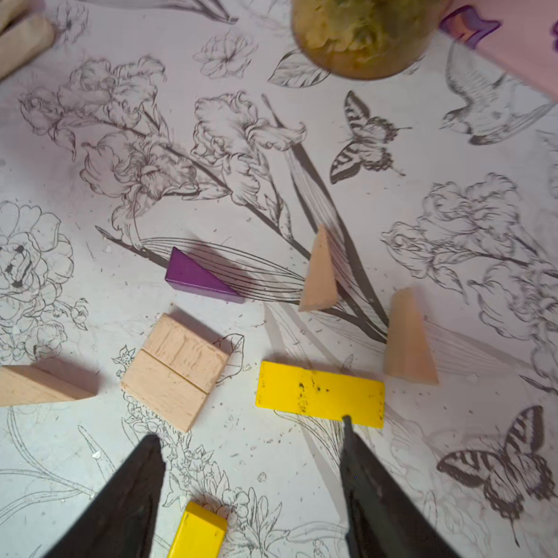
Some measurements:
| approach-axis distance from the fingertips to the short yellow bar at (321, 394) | 103 millimetres. |
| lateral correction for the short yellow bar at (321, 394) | Right. |
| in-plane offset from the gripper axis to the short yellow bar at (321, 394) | Right: 49 millimetres, down: 85 millimetres. |
